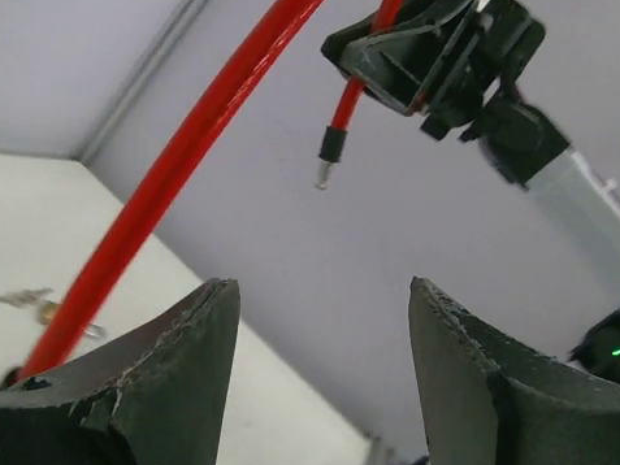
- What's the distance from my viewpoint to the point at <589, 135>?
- 73.7 centimeters
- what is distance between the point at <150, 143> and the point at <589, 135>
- 72.8 centimeters
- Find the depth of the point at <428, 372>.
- 11.9 centimeters
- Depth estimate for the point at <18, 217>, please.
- 66.4 centimeters
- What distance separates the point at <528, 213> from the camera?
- 78.4 centimeters
